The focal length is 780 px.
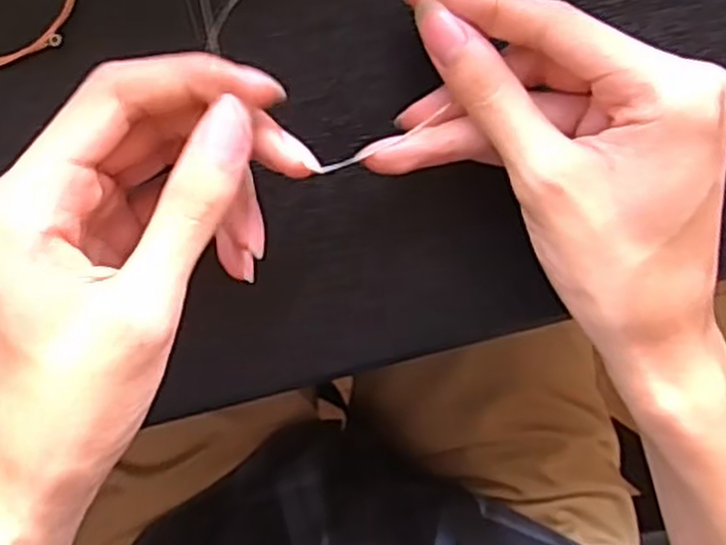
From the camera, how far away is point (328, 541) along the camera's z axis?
17.54 inches

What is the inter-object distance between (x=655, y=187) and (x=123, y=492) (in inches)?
13.74

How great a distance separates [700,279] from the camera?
24.7 centimetres

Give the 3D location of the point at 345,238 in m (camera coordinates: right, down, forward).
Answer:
(-0.008, -0.014, 0.290)

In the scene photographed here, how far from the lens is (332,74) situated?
0.874 ft

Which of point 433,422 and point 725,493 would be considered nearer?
point 725,493

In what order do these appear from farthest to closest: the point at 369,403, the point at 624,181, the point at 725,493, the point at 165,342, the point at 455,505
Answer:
the point at 369,403 → the point at 455,505 → the point at 725,493 → the point at 624,181 → the point at 165,342

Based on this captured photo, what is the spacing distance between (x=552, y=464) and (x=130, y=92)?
0.365 metres

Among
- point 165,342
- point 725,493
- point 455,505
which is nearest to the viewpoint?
point 165,342

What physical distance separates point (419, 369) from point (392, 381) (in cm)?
2.6

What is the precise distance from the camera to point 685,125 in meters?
0.223

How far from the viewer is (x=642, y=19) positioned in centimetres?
27.9

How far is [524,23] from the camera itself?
0.773ft

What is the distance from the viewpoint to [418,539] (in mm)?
453

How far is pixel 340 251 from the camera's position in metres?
0.292

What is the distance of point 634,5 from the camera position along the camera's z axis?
0.278 metres

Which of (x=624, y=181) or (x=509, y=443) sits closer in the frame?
(x=624, y=181)

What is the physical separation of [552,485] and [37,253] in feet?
1.206

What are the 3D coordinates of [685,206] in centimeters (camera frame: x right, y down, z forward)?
(9.3, -2.1, 23.5)

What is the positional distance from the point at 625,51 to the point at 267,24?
117 mm

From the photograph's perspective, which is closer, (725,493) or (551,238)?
(551,238)

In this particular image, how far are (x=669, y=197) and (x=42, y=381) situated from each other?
0.599 feet

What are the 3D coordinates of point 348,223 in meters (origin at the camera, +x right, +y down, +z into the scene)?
(-0.006, -0.020, 0.289)
